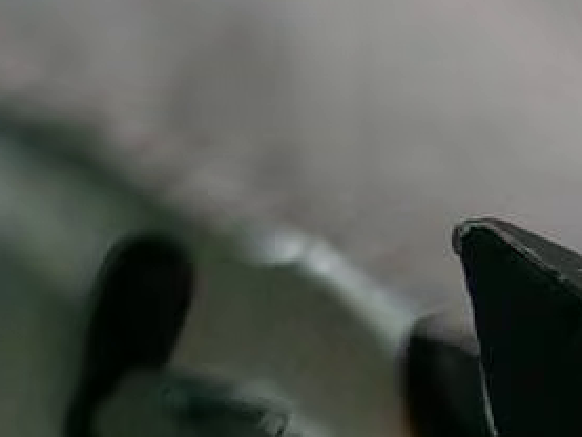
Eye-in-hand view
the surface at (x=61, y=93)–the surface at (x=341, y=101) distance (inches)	2.9
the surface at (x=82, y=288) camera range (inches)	25.7
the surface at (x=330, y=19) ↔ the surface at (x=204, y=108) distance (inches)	1.5
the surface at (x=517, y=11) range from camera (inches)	7.9
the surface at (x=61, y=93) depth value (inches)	8.6
